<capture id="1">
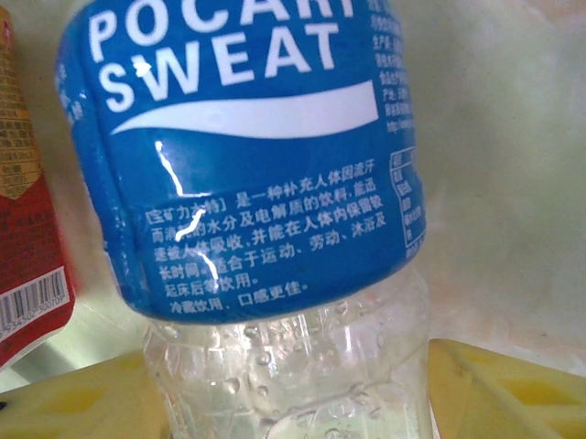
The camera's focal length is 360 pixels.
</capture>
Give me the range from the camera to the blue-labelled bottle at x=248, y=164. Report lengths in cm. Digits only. 5.7
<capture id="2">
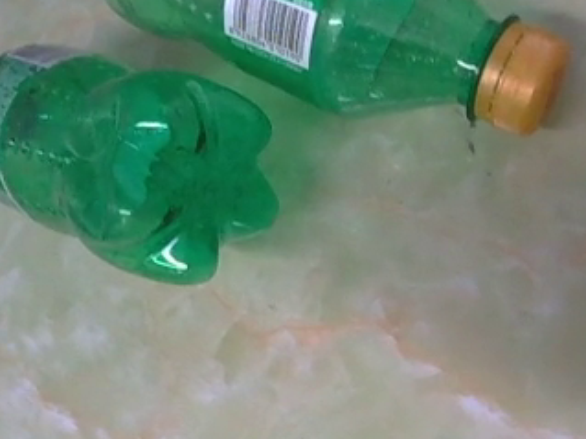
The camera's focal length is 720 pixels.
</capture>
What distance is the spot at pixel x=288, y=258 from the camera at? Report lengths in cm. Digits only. 24.1
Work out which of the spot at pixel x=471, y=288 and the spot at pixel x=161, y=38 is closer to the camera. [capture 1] spot at pixel x=161, y=38
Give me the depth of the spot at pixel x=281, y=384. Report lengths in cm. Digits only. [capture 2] 22.9
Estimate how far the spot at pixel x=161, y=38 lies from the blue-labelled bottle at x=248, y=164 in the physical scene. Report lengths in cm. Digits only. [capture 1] 2.3
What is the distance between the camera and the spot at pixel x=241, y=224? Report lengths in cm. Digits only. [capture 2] 22.0
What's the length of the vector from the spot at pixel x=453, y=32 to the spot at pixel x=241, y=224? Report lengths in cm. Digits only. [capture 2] 8.4
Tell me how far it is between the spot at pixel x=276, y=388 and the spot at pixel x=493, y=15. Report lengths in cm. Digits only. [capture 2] 14.1
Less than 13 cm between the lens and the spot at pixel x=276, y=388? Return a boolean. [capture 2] False
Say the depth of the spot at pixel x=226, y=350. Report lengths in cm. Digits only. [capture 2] 24.2
